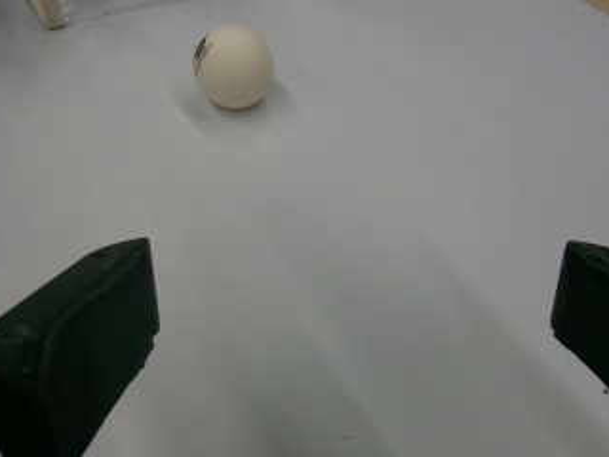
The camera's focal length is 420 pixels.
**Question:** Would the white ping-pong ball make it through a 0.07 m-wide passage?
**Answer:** Yes.

